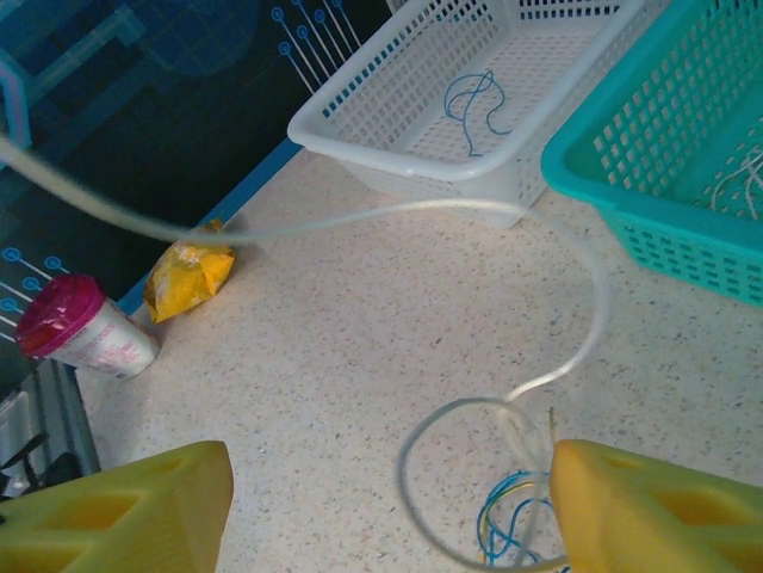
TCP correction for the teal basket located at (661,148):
0.18 m right / 0.02 m up.
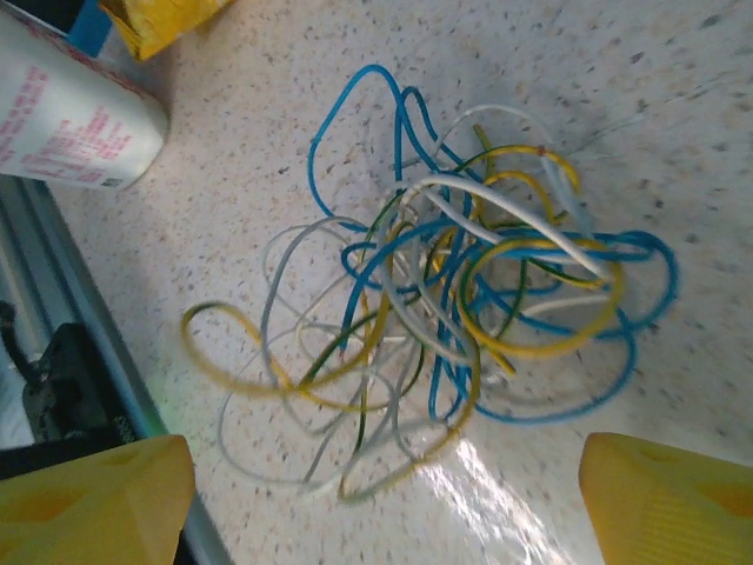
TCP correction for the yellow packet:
0.11 m left / 0.09 m up.
